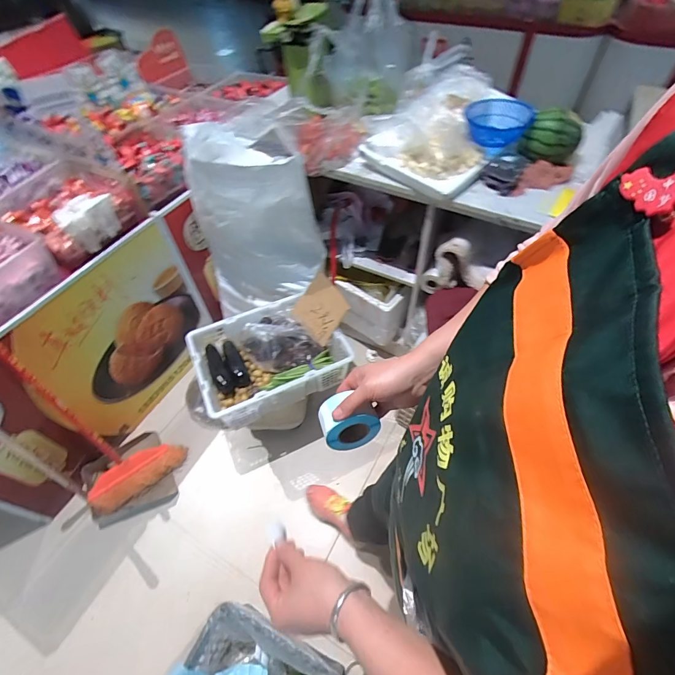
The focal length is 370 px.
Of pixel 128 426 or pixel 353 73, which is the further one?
pixel 128 426

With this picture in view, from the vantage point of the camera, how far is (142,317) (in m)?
1.26

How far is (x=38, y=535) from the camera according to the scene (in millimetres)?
1170

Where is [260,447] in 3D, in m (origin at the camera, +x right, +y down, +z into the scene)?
(-0.286, 0.409, 1.370)

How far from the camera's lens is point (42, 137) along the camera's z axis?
1093 mm

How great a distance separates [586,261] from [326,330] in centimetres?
103.0

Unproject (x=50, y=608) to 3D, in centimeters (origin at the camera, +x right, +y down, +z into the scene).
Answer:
(-84.0, 79.1, 107.9)

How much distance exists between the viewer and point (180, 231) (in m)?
1.28

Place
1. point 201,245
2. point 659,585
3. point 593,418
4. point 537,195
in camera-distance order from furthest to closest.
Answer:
point 201,245
point 537,195
point 593,418
point 659,585

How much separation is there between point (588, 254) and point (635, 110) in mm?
1077

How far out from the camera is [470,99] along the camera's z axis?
3.366 ft

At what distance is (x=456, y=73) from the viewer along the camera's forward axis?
1018 mm

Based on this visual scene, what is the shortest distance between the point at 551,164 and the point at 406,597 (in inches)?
40.58

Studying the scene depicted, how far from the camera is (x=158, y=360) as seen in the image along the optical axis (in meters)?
1.40

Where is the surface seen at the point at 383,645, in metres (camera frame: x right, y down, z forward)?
(0.039, 0.265, 0.318)

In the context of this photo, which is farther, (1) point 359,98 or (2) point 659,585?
(1) point 359,98

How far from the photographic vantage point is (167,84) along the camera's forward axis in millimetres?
1462

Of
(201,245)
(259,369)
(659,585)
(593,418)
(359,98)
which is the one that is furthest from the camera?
(201,245)

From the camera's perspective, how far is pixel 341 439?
0.47m

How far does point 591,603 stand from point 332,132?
1.09 metres

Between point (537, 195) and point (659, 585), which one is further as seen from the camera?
point (537, 195)

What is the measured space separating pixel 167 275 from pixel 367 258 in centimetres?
70.9

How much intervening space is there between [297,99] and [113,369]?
101.8 cm
